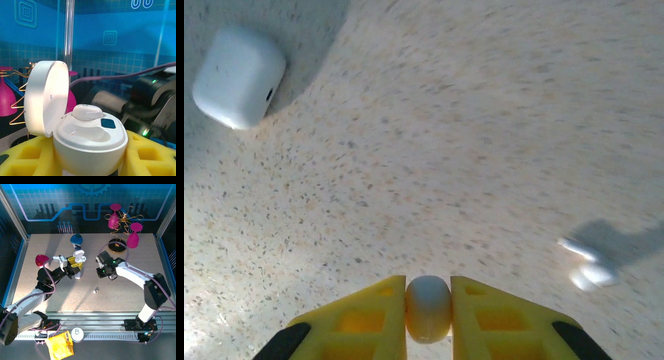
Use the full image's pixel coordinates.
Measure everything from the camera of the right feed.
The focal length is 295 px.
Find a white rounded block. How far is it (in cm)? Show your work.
Pixel: (238, 75)
Edges: (218, 121), (259, 33)
Apparent span = √((259 - 218)² + (121 - 33)²) = 97 px
True span ≈ 6.0 cm
Depth = focal length × true span / apparent span = 295 × 6.0 / 97 = 18.2 cm
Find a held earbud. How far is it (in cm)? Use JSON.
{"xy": [427, 309], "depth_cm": 8.2}
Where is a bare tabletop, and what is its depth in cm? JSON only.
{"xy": [498, 127], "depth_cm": 17.4}
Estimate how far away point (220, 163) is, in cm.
19.9
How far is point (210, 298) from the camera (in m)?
0.204
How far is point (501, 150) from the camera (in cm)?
17.4
